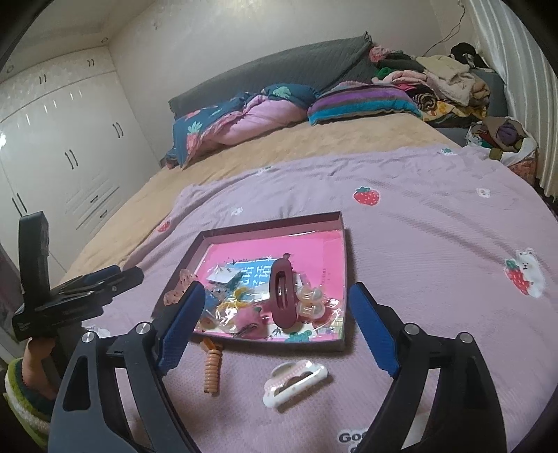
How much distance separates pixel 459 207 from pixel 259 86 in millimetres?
1976

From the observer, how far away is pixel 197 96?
1.84 m

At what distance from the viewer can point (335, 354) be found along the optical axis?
21.2 cm

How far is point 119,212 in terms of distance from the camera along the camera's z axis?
1137 mm

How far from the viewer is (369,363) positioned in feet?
0.62

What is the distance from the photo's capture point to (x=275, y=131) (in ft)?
4.06

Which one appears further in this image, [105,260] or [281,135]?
[281,135]

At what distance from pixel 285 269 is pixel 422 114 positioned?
1.47 meters

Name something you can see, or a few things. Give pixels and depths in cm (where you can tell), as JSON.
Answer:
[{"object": "purple blanket", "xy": [419, 223], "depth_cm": 31.0}, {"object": "box", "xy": [343, 264]}, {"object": "whole cloud clip", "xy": [294, 382], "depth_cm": 18.3}]

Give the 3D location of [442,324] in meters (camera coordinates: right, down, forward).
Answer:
(0.198, 0.114, 0.181)

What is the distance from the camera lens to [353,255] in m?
0.32

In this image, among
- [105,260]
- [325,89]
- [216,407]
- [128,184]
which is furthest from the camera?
[128,184]

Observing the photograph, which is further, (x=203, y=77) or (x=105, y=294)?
(x=203, y=77)

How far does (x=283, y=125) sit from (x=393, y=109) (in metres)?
0.68

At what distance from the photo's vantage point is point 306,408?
0.559 ft

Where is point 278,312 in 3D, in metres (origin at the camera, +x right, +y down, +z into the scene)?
(0.002, 0.105, 0.258)

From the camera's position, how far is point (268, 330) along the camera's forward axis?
0.27 meters

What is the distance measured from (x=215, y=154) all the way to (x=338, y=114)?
79.2 cm
